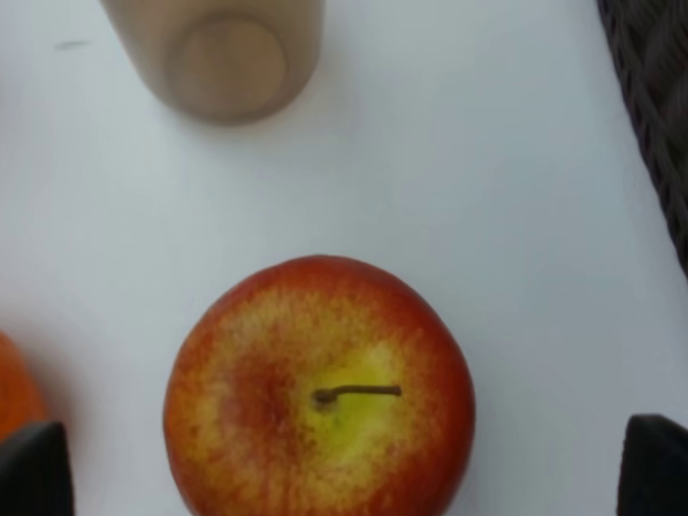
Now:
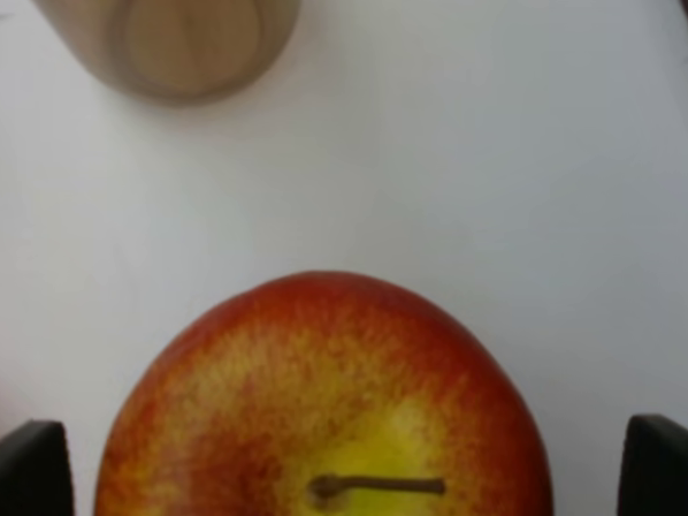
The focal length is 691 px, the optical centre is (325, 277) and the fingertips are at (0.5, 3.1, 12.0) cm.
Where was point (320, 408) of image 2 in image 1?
[323, 344]
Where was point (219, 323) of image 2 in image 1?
[257, 284]
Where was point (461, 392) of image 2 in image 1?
[418, 340]
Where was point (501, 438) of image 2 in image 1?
[442, 371]
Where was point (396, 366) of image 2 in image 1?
[375, 320]
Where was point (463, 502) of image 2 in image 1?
[412, 408]
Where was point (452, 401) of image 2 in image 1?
[411, 345]
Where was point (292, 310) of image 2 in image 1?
[308, 279]
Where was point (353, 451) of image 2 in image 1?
[343, 375]
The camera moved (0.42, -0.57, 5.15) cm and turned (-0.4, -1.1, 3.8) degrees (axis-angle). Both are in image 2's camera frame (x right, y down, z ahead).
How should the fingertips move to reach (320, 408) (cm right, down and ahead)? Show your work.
In image 1: (323, 344)
Lens distortion: small
Corrected for the turn = (323, 344) rotated by (0.4, 1.1, -3.8) degrees = (341, 339)
Shift in y = 339 - 408 = -69 px
Pixels from centre = 339 - 277 = 62 px
Depth = (focal length * move down - pixels from centre * move ahead) / shift = (691 * (-0.57) - 62 * 5.15) / (-69) = (-393.87 - 319.3) / (-69) = -713.17 / (-69) = 10.3 cm
Right of the camera = (x - centre x) * depth / focal length = (320 - 325) * 10.3 / 691 = -0.1 cm
Down from the camera = (y - centre y) * depth / focal length = (408 - 277) * 10.3 / 691 = 2.0 cm
Offset = (right, down, depth) - fingertips = (-0.1, 2.0, 10.3) - (0.5, 3.1, 12.0) = (-0.6, -1.1, -1.7) cm
Would the fingertips close on that exact spot? maybe
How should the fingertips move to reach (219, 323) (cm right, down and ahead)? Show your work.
In image 1: (257, 284)
Lens distortion: small
Corrected for the turn = (257, 284) rotated by (0.4, 1.1, -3.8) degrees = (271, 283)
Shift in x = 271 - 219 = 52 px
Pixels from centre = 271 - 325 = -54 px
Depth = (focal length * move right - pixels from centre * move ahead) / shift = (691 * 0.42 - (-54) * 5.15) / 52 = (290.22 - (-278.1)) / 52 = 568.32 / 52 = 10.9 cm
Right of the camera = (x - centre x) * depth / focal length = (219 - 325) * 10.9 / 691 = -1.7 cm
Down from the camera = (y - centre y) * depth / focal length = (323 - 277) * 10.9 / 691 = 0.7 cm
Offset = (right, down, depth) - fingertips = (-1.7, 0.7, 10.9) - (0.5, 3.1, 12.0) = (-2.2, -2.4, -1.1) cm
Would the fingertips close on that exact spot? no
